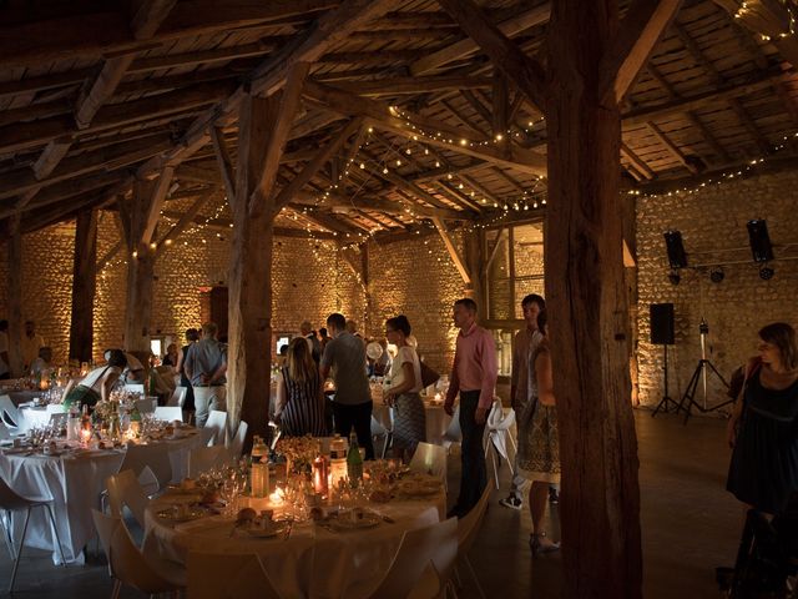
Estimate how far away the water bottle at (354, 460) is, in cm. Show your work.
Opposite edges: (354, 431), (353, 483)
True span ≈ 29.2 cm
Apparent span = √((354 − 353)² + (483 − 431)²) = 52 px
Focal length ≈ 660 px
Depth = focal length × true span ÷ apparent span = 660 × 29.2 ÷ 52 = 370.6 cm
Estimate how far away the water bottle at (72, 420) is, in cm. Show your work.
Opposite edges: (73, 402), (73, 441)
True span ≈ 31.2 cm
Apparent span = 441 − 402 = 39 px
Depth = focal length × true span ÷ apparent span = 660 × 31.2 ÷ 39 = 528.0 cm
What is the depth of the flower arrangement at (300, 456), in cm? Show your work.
Opposite edges: (273, 448), (321, 448)
True span ≈ 27.7 cm
Apparent span = 321 − 273 = 48 px
Depth = focal length × true span ÷ apparent span = 660 × 27.7 ÷ 48 = 380.9 cm
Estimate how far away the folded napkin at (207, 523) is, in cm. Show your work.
Opposite edges: (174, 529), (233, 520)
True span ≈ 27.9 cm
Apparent span = √((233 − 174)² + (529 − 520)²) = 60 px
Depth = focal length × true span ÷ apparent span = 660 × 27.9 ÷ 60 = 306.9 cm
